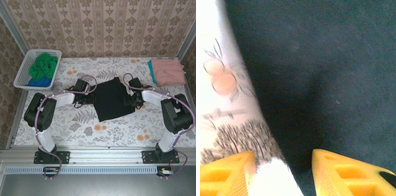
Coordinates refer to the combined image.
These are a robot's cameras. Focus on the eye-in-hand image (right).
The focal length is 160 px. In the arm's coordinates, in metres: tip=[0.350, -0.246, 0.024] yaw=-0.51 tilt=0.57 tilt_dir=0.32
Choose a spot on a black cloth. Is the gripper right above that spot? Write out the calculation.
Black cloth: at (344, 73)
Spot straight below the gripper: (279, 152)
Error right in the image ≈ 0.045 m
Error up in the image ≈ 0.049 m
Image right, in the arm's axes = (cos(yaw), sin(yaw)) = (cos(-0.51), sin(-0.51)) = (0.873, -0.488)
Image up, in the arm's axes = (-sin(yaw), cos(yaw)) = (0.488, 0.873)
Move = error right × image right + error up × image up = 0.045 × (0.873, -0.488) + 0.049 × (0.488, 0.873) = (0.063, 0.021) m
New position = tip + move = (0.350, -0.246) + (0.063, 0.021) = (0.413, -0.225) m
Distance to move = √(0.063² + 0.021²) = 0.066 m
Lined up (within 0.02 m)? 0.066 ≥ 0.02, so no
